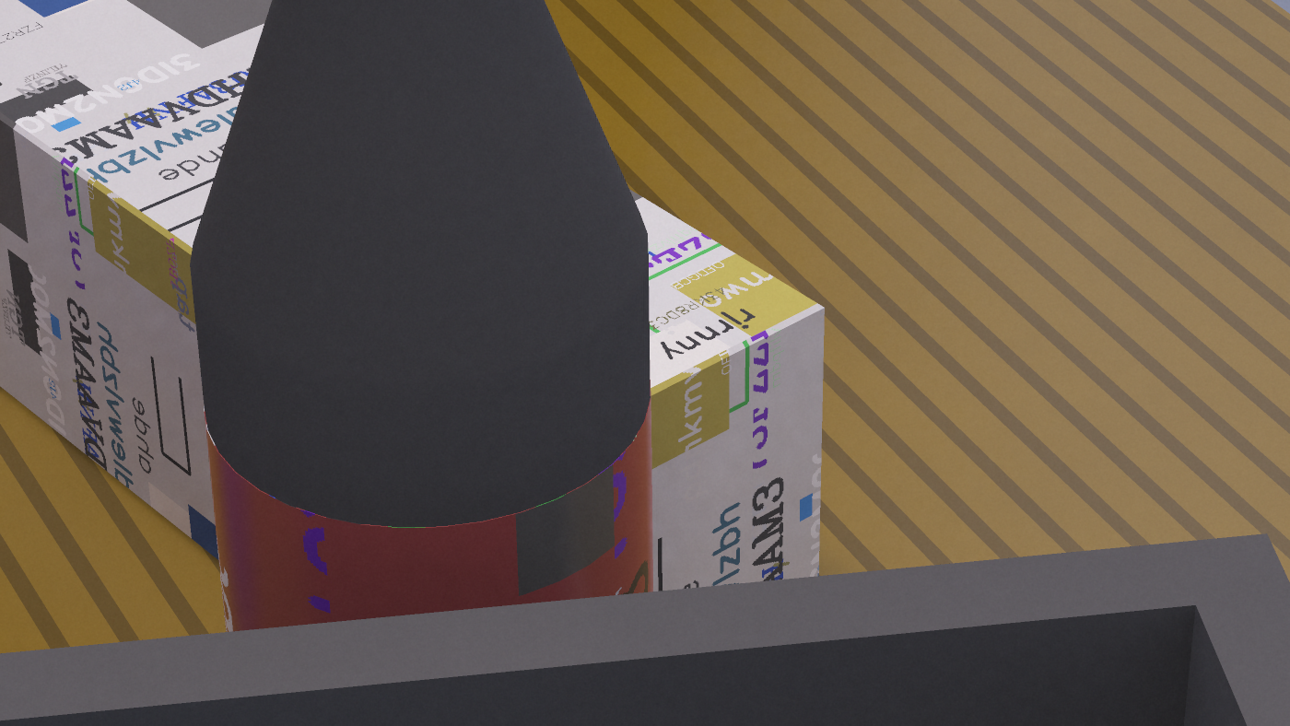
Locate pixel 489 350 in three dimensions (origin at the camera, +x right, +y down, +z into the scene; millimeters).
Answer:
(-19, -2, 441)

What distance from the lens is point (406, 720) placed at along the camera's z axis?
0.419m

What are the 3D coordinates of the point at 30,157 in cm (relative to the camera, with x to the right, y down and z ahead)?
(-10.9, -3.7, 62.9)

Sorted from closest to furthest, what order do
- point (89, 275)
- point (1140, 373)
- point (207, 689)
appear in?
point (207, 689) < point (89, 275) < point (1140, 373)

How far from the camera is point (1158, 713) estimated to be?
1.426 ft

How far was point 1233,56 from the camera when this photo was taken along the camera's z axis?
77.9 cm

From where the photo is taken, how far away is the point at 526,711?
1.380 ft

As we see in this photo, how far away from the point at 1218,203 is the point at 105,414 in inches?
9.27

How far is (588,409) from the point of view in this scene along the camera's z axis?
1.490 ft

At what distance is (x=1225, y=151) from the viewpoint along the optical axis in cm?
74.6

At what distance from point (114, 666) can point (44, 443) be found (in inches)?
9.94

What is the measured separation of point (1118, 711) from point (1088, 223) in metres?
0.300

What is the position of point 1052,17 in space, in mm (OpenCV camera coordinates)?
(91, -78, 794)

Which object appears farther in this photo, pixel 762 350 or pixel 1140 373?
pixel 1140 373

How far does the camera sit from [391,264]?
1.430 feet

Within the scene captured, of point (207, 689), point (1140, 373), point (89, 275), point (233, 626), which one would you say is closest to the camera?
point (207, 689)

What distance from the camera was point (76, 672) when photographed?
418mm

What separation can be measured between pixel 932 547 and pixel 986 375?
0.182ft

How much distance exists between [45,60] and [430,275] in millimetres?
232

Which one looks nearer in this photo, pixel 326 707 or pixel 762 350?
pixel 326 707

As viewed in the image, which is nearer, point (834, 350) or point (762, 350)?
point (762, 350)

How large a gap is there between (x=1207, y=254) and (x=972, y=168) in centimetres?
5.6

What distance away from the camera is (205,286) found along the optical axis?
1.488ft
